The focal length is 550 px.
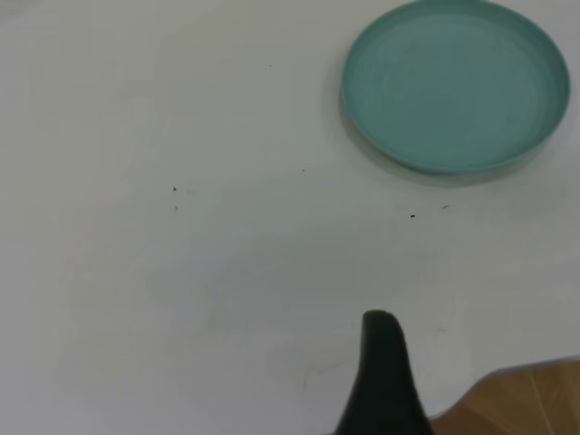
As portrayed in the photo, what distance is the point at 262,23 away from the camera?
0.579 m

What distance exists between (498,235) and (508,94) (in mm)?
142

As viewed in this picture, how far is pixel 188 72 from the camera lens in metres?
0.560

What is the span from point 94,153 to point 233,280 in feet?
0.627

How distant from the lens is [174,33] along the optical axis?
1.915 ft

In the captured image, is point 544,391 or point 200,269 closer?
point 544,391

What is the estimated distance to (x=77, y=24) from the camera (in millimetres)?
602

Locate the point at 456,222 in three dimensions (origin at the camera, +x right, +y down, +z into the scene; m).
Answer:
(0.134, -0.001, 0.465)

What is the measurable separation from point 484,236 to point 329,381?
0.173 meters

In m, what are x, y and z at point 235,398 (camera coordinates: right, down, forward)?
(-0.046, 0.132, 0.421)

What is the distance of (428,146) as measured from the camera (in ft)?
1.625

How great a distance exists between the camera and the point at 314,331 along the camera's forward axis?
0.437 m

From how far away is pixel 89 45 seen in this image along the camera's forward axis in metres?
0.587

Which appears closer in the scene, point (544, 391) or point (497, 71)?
point (544, 391)

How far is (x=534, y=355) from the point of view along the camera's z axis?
415mm

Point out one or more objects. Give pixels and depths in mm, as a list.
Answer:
- wooden floor (526, 399): 403 mm

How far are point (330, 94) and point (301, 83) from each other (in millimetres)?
32
